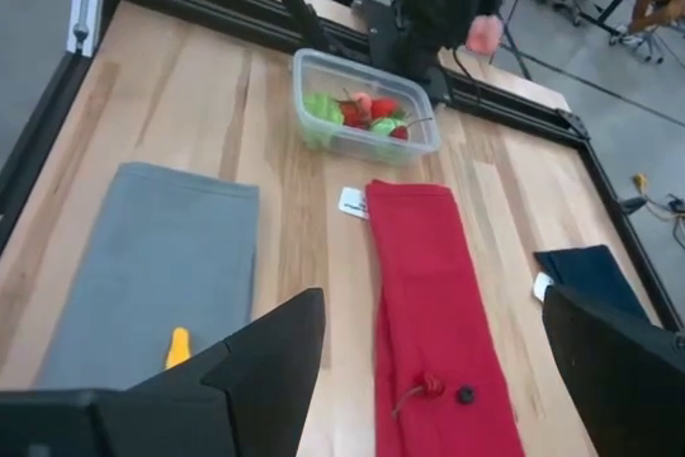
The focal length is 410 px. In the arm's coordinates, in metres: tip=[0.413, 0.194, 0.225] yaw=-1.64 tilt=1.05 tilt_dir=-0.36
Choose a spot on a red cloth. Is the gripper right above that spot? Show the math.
Red cloth: at (433, 335)
Going straight down, the gripper lands at: (259, 436)
Offset right in the picture ≈ 0.142 m
Offset up in the picture ≈ 0.096 m
Picture right, in the arm's axes = (cos(yaw), sin(yaw)) = (cos(-1.64), sin(-1.64)) = (-0.069, -0.998)
Picture up, in the arm's axes = (-sin(yaw), cos(yaw)) = (0.998, -0.069)
Move = offset right × picture right + offset up × picture up = 0.142 × (-0.069, -0.998) + 0.096 × (0.998, -0.069) = (0.086, -0.148) m
New position = tip + move = (0.413, 0.194) + (0.086, -0.148) = (0.499, 0.046) m
Length of the move = √(0.086² + (-0.148)²) = 0.171 m
Lined up (within 0.02 m)? 0.171 ≥ 0.02, so no
